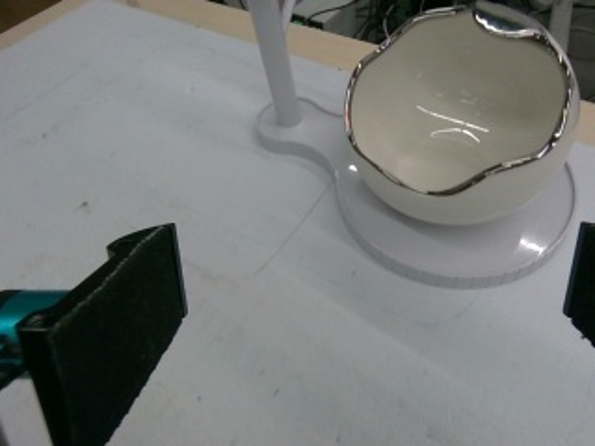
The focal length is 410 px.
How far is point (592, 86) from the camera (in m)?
1.335
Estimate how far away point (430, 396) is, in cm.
22.3
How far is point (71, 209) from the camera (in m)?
0.324
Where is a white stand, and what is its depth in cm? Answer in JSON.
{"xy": [476, 255], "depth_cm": 25.2}
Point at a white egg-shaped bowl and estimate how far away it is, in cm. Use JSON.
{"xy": [463, 97], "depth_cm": 28.5}
